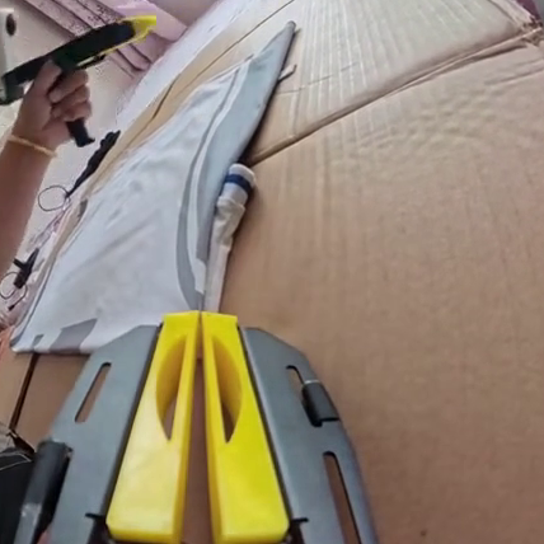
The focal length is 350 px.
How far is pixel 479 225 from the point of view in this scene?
179 millimetres

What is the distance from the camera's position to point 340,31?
1.398 ft

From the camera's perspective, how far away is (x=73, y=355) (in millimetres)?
487

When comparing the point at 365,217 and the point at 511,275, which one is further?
the point at 365,217

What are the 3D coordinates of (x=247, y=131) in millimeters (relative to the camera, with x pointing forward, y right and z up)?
(397, -24, 162)

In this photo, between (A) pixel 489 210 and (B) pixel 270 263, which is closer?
(A) pixel 489 210

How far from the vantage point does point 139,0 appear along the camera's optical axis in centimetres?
257.4

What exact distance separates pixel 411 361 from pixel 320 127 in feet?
0.784

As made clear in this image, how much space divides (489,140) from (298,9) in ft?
2.092

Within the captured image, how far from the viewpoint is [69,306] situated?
0.602m

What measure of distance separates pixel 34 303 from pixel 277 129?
0.866 meters

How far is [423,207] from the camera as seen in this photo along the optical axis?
8.20 inches

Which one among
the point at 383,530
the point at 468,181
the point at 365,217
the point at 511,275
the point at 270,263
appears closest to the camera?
the point at 383,530

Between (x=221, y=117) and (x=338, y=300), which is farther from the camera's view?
(x=221, y=117)

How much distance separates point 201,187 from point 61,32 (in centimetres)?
384.8

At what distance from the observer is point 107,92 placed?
2.876m

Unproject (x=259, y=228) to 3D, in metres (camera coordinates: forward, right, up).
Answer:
(0.309, -0.010, 0.038)

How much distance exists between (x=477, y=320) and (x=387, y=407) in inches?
2.38

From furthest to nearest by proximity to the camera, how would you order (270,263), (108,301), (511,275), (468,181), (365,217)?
(108,301) → (270,263) → (365,217) → (468,181) → (511,275)

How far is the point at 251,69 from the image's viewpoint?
1.816ft

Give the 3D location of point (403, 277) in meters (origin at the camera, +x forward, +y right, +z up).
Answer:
(0.196, 0.074, -0.002)

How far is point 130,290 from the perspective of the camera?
0.422 meters

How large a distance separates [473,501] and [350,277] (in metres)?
0.141
